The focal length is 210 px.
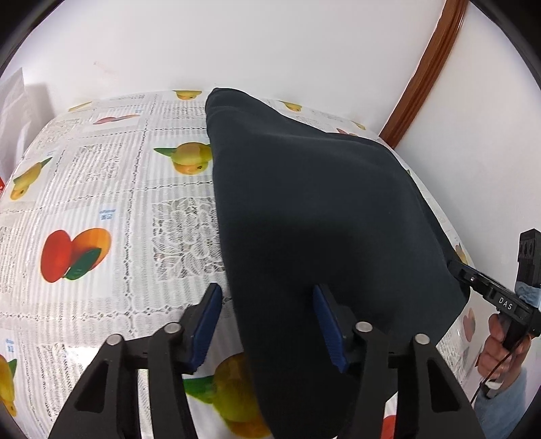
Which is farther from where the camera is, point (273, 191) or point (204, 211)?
point (204, 211)

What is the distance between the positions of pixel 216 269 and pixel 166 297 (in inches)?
1.70

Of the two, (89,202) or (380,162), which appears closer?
(89,202)

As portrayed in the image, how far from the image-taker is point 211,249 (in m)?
0.16

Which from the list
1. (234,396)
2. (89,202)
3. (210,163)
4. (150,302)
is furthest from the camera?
(210,163)

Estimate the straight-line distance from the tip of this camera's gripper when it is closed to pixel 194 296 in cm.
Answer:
5.1

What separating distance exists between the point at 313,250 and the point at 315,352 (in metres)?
0.06

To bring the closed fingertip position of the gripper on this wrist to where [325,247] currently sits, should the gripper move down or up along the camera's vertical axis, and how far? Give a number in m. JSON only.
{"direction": "up", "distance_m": 0.026}

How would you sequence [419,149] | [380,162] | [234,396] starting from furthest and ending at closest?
1. [419,149]
2. [380,162]
3. [234,396]

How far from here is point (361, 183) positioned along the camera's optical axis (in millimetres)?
159

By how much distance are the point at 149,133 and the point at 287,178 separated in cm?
21.6

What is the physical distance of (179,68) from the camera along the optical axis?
290mm

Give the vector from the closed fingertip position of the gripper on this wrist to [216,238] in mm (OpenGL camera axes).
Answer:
(-41, 30, -36)

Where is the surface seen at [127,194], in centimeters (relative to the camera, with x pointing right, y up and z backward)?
(-13.3, 3.8, -16.4)

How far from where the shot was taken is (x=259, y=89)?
0.39 meters

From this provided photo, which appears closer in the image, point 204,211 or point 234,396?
point 234,396

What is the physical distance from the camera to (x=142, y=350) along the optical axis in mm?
62

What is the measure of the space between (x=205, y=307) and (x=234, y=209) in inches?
2.42

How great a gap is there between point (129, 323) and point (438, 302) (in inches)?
9.65

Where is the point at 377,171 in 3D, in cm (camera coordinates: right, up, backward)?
(11.0, 6.2, -17.7)

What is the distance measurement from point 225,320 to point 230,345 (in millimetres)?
18

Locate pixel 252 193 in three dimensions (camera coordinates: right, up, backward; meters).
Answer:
(-0.009, 0.026, -0.131)

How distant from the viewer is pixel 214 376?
0.10 m

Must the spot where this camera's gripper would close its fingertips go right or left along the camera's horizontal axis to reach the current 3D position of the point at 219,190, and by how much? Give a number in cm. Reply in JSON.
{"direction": "left", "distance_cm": 3.1}

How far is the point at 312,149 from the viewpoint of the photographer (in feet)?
0.53

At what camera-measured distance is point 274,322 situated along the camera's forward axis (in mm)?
103

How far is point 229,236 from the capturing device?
0.12 meters
